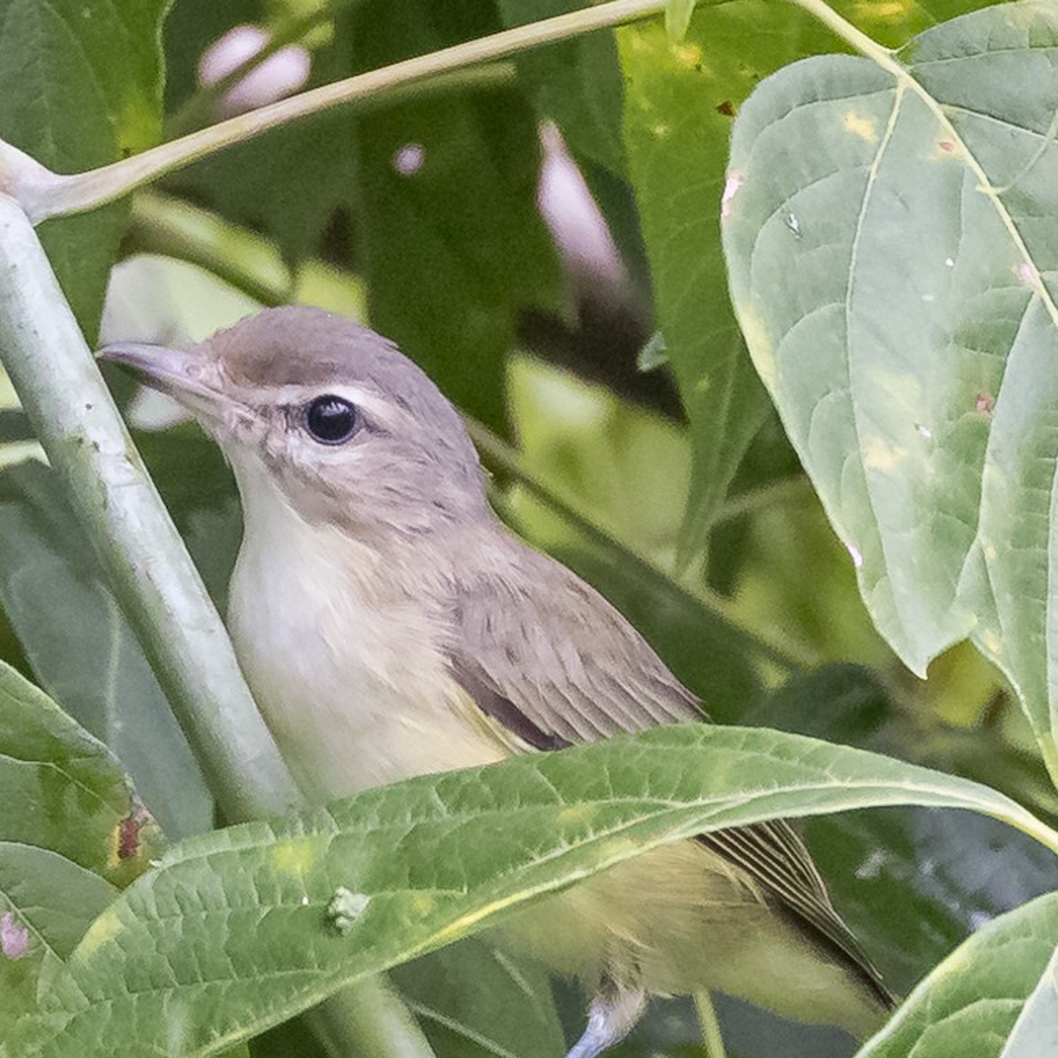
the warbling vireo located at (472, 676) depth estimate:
25.2 centimetres
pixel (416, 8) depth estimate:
27.6 centimetres
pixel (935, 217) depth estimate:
18.4 centimetres
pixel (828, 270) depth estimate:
17.9 centimetres
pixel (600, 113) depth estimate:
24.3 centimetres
